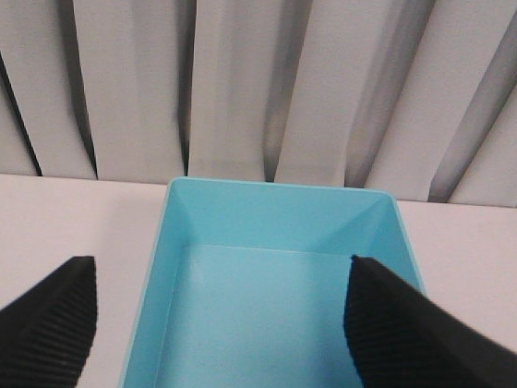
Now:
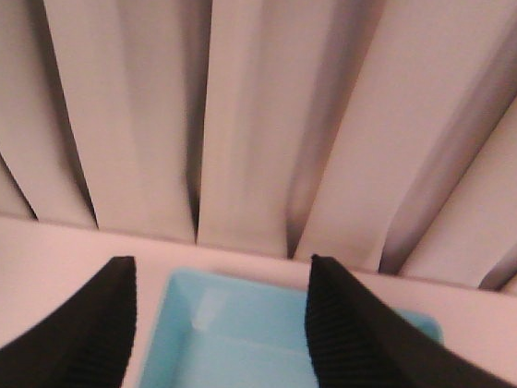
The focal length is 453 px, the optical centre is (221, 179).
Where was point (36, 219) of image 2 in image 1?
[41, 175]
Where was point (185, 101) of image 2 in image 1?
[176, 35]
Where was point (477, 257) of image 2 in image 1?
[421, 165]
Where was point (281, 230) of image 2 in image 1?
[259, 164]
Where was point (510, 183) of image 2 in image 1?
[436, 85]
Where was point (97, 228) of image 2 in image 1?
[96, 178]
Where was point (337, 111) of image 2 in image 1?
[298, 39]
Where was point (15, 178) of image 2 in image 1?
[24, 132]
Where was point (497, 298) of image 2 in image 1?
[443, 208]
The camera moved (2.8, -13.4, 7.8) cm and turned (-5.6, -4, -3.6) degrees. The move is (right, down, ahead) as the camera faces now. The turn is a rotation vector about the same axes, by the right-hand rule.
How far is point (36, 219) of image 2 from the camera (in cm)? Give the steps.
In image 1: (41, 175)
Lens distortion: small
Corrected for the turn = (41, 175) rotated by (5.6, 4, 3.6) degrees = (78, 121)
Parallax in y = 121 - 219 = -98 px
Pixels from centre = 121 - 179 = -58 px
Depth = (focal length · move down - pixels from centre · move ahead) / parallax = (453 · (-13.4) - (-58) · 7.8) / (-98) = (-6070.2 - (-452.4)) / (-98) = -5617.8 / (-98) = 57.3 cm
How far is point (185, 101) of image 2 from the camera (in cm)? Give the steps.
In image 1: (176, 35)
Lens distortion: small
Corrected for the turn = (176, 35) rotated by (5.6, 4, 3.6) degrees = (218, -16)
Parallax in y = -16 - 101 = -117 px
Pixels from centre = -16 - 179 = -195 px
Depth = (focal length · move down - pixels from centre · move ahead) / parallax = (453 · (-13.4) - (-195) · 7.8) / (-117) = (-6070.2 - (-1521)) / (-117) = -4549.2 / (-117) = 38.9 cm
